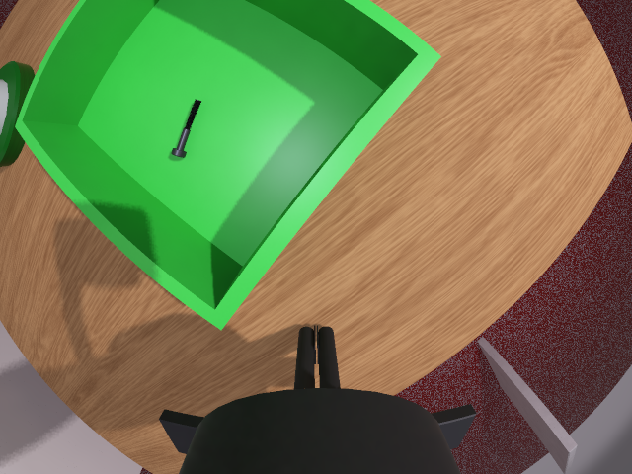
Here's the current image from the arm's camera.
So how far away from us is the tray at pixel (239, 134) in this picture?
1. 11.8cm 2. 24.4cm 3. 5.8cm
1.
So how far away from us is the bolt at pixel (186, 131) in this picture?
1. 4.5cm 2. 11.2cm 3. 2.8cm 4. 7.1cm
2.
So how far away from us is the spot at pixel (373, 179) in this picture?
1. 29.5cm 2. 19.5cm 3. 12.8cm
3.
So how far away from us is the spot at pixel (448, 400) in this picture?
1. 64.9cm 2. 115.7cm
2.
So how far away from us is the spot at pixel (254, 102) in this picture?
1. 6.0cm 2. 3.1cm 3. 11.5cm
3.
